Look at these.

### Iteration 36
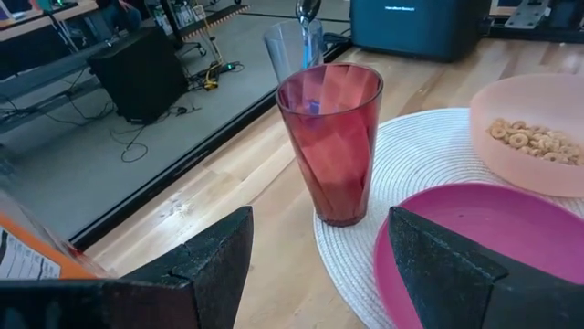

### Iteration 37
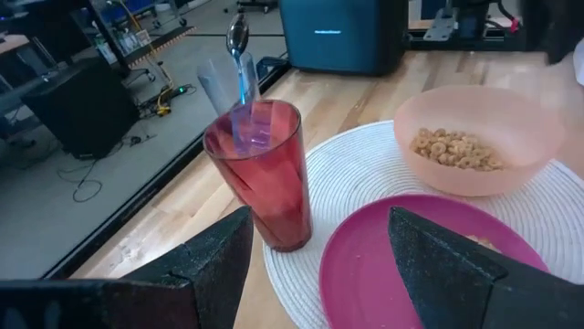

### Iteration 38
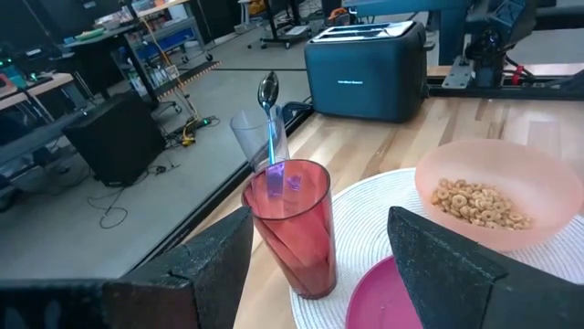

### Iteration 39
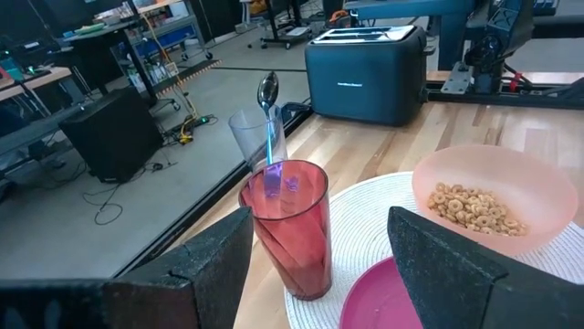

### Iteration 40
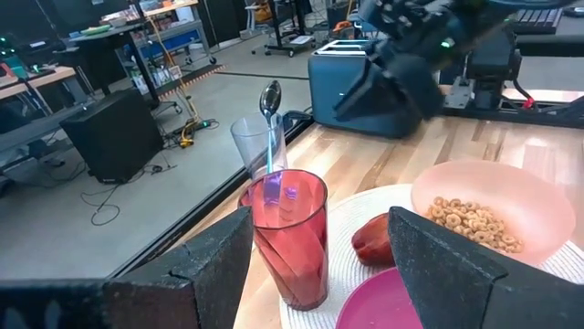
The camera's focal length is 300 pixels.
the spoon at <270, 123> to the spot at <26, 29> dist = 301.5 centimetres.
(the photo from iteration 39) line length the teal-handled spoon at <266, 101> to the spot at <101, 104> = 229.4 centimetres.
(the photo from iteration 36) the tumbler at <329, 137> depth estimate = 23.4 centimetres.
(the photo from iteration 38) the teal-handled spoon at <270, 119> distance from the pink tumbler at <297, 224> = 24.2 centimetres.
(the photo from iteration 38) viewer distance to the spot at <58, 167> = 288.7 centimetres.
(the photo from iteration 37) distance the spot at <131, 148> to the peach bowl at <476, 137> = 244.8 centimetres.
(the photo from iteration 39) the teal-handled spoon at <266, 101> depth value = 49.2 centimetres.
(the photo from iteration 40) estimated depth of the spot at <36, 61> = 242.1 centimetres.
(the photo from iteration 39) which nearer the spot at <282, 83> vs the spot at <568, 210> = The spot at <568, 210>.
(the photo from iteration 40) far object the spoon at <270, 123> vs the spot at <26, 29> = The spot at <26, 29>.
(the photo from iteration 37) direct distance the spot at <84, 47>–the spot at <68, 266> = 390.8 centimetres.
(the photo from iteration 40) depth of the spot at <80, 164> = 278.6 centimetres.
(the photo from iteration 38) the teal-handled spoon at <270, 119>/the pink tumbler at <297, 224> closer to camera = The pink tumbler.
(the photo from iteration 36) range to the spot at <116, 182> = 192.1 centimetres.
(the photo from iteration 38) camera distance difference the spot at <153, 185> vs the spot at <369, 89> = 172.1 centimetres.
